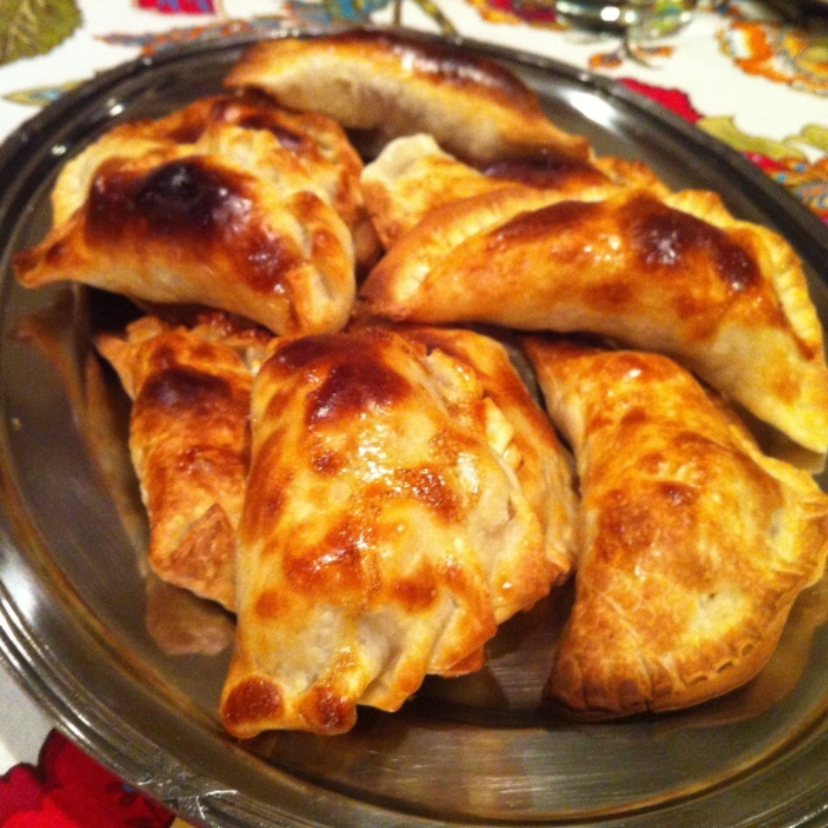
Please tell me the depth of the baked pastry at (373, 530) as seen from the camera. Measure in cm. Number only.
35.6
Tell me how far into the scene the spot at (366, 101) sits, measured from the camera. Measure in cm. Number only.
50.1
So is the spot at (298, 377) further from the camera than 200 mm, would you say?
yes
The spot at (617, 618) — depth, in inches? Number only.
14.8
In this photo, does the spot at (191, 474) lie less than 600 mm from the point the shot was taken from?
yes
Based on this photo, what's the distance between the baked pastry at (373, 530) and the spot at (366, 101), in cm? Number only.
21.5
